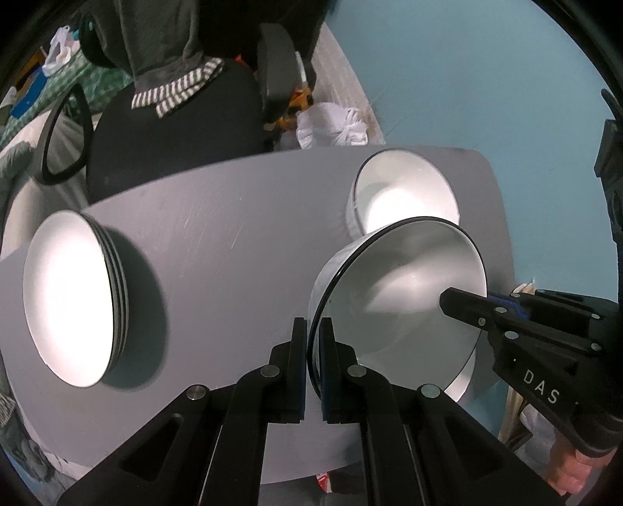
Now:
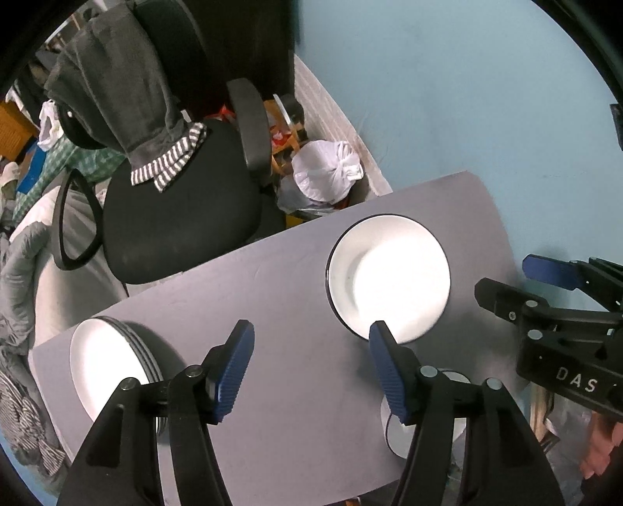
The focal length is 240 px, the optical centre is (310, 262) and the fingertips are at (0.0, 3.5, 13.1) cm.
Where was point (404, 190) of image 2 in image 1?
[424, 146]
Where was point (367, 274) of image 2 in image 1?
[382, 210]
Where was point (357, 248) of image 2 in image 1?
[381, 177]
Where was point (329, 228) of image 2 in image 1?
[357, 154]
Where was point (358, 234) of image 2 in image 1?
[385, 162]
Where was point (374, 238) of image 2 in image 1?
[397, 174]
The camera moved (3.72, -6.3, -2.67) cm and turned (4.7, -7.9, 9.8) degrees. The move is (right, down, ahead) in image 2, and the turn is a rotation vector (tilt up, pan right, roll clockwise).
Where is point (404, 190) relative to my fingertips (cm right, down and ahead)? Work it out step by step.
Same point in image 1: (424, 146)
Lens distortion: too large to triangulate
Depth ≈ 27.0 cm
Right of the camera ≈ 11.6 cm
Down from the camera ≈ -8.8 cm
Offset = (right, down, depth) - fingertips = (11.6, -8.8, 27.0) - (0.0, 3.5, 13.1) = (11.6, -12.3, 13.9) cm
If I closed now, would that point be between the fingertips? no
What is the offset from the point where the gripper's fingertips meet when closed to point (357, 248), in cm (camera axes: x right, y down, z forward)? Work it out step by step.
Same point in image 1: (381, 177)
Lens distortion: too large to triangulate
Depth ≈ 22.5 cm
Right of the camera = (x - centre x) * depth / focal length = (357 - 310) * 22.5 / 240 = 4.4 cm
Down from the camera = (y - centre y) * depth / focal length = (248 - 262) * 22.5 / 240 = -1.3 cm
Offset = (right, down, depth) - fingertips = (4.4, -1.3, 22.5) - (0.0, 3.5, 13.1) = (4.4, -4.8, 9.4) cm
If I closed now, would that point be between the fingertips? no
